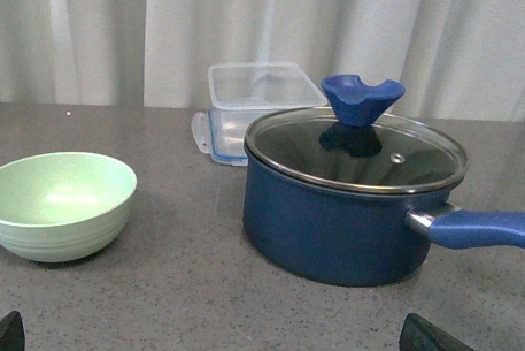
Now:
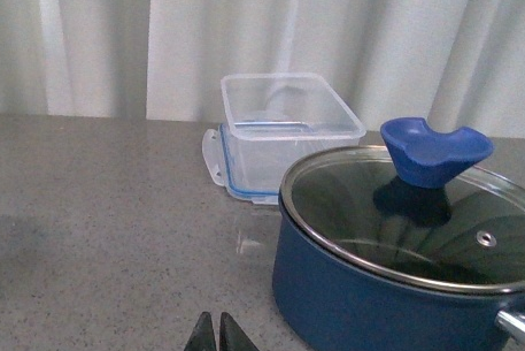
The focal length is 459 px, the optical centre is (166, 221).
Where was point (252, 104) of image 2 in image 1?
[236, 91]
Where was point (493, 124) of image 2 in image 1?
[452, 109]
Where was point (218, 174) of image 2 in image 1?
[204, 144]
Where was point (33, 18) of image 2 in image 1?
[44, 17]
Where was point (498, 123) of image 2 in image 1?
[456, 108]
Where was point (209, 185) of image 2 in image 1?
[196, 154]
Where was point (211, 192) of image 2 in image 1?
[198, 159]
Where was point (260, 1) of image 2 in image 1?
[242, 1]
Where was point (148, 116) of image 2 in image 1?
[145, 104]
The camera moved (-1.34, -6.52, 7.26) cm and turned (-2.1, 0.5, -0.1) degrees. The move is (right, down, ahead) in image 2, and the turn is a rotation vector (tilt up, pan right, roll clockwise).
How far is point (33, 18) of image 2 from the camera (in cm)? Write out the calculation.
Same point in image 1: (44, 17)
Lens distortion: small
With the camera's turn undone = (44, 17) rotated by (2.1, -0.5, 0.1) degrees = (38, -4)
Disparity in y = -4 - 18 = -22 px
Pixels from centre = -4 - 221 = -225 px
Depth = (focal length * move down - pixels from centre * move ahead) / disparity = (459 * (-6.52) - (-225) * 7.26) / (-22) = (-2992.68 - (-1633.5)) / (-22) = -1359.18 / (-22) = 61.8 cm
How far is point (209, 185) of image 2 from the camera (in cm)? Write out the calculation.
Same point in image 1: (196, 154)
Lens distortion: small
With the camera's turn undone = (196, 154) rotated by (2.1, -0.5, 0.1) degrees = (192, 137)
Disparity in y = 137 - 185 = -48 px
Pixels from centre = 137 - 221 = -84 px
Depth = (focal length * move down - pixels from centre * move ahead) / disparity = (459 * (-6.52) - (-84) * 7.26) / (-48) = (-2992.68 - (-609.84)) / (-48) = -2382.84 / (-48) = 49.6 cm
